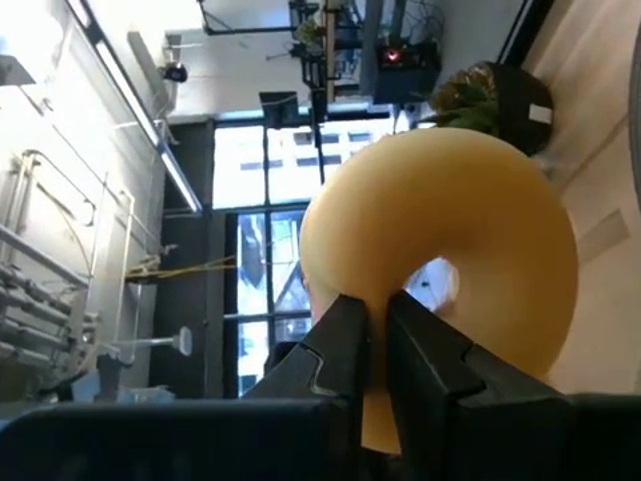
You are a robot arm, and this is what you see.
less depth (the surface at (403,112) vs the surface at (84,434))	The surface at (84,434)
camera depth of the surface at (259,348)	4.43 m
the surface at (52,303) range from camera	3.12 m
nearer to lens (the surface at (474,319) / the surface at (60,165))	The surface at (474,319)
